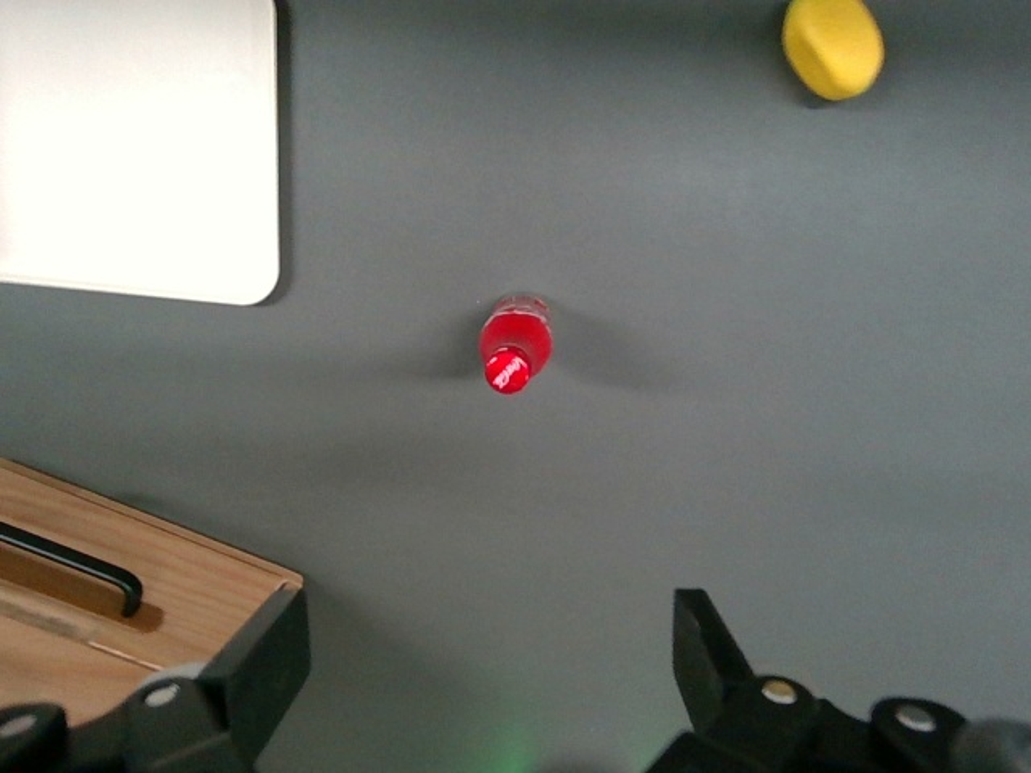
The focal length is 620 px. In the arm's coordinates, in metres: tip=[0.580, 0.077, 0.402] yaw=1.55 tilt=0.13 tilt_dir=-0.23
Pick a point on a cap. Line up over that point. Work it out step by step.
Cap: at (506, 369)
Where the gripper would land: (518, 377)
Error right in the picture ≈ -0.007 m
Error up in the picture ≈ 0.006 m
Picture right, in the arm's axes = (cos(yaw), sin(yaw)) = (cos(1.55), sin(1.55)) = (0.021, 1.000)
Picture up, in the arm's axes = (-sin(yaw), cos(yaw)) = (-1.000, 0.021)
Move = error right × picture right + error up × picture up = -0.007 × (0.021, 1.000) + 0.006 × (-1.000, 0.021) = (-0.006, -0.007) m
New position = tip + move = (0.580, 0.077) + (-0.006, -0.007) = (0.574, 0.070) m
Distance to move = √((-0.006)² + (-0.007)²) = 0.009 m
Already lined up (within 0.02 m)? 0.009 < 0.02, so yes
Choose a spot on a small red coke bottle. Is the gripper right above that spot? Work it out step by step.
Small red coke bottle: at (517, 334)
Where the gripper would land: (518, 377)
Error right in the picture ≈ -0.001 m
Error up in the picture ≈ 0.020 m
Picture right, in the arm's axes = (cos(yaw), sin(yaw)) = (cos(1.55), sin(1.55)) = (0.021, 1.000)
Picture up, in the arm's axes = (-sin(yaw), cos(yaw)) = (-1.000, 0.021)
Move = error right × picture right + error up × picture up = -0.001 × (0.021, 1.000) + 0.020 × (-1.000, 0.021) = (-0.020, -0.001) m
New position = tip + move = (0.580, 0.077) + (-0.020, -0.001) = (0.560, 0.076) m
Distance to move = √((-0.020)² + (-0.001)²) = 0.02002 m
Lined up (within 0.02 m)? 0.02002 ≥ 0.02, so no
